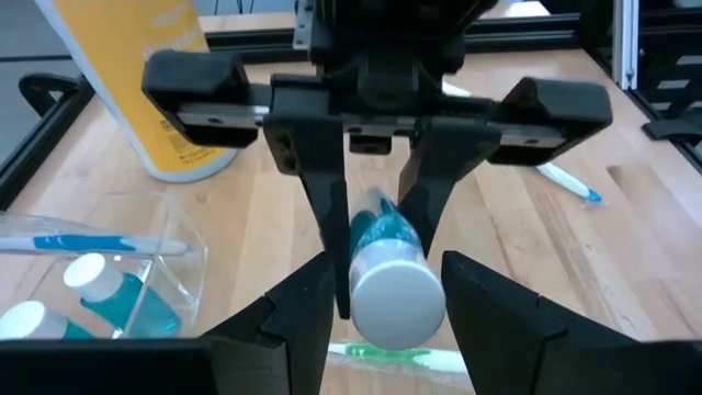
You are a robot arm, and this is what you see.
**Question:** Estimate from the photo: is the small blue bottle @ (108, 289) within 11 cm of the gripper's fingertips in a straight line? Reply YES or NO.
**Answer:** NO.

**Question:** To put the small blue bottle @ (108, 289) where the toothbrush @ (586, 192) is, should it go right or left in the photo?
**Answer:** Right.

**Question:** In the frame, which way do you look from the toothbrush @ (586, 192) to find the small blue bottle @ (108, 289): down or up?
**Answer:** Down.

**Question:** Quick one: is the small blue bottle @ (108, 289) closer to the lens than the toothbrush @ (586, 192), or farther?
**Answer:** Closer.

